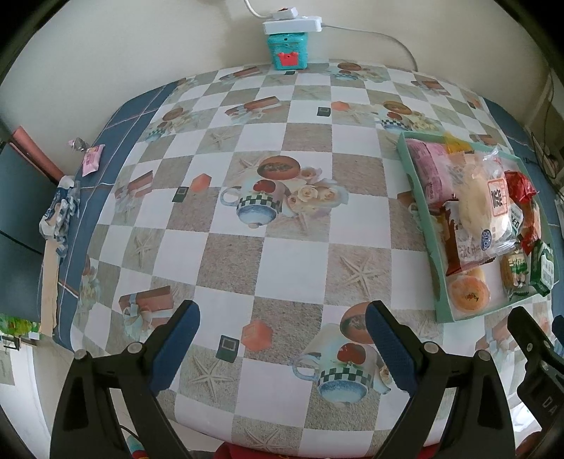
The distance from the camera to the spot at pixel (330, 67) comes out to 34.9 cm.
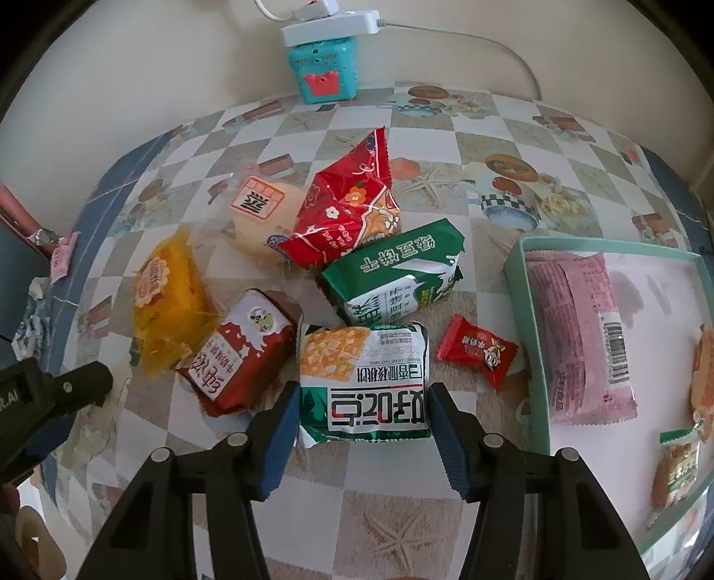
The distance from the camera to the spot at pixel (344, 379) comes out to 11.8 cm.
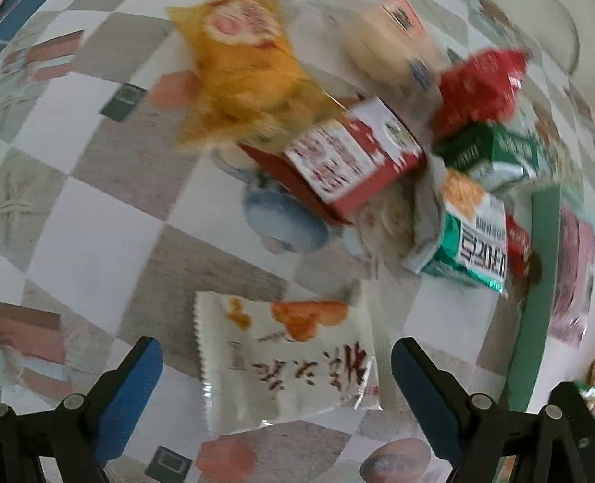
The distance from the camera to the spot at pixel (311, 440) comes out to 12.9 cm.
